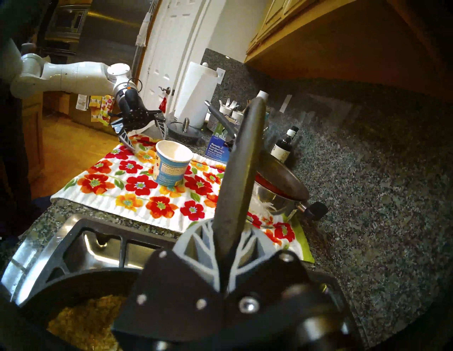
Operator: is the cup at (169, 161) over 3cm wide
Robot: Yes
Operator: What's the overall length of the cup at (169, 161)? I need it in cm. Tell me briefly.
Robot: It measures roughly 11.5cm.
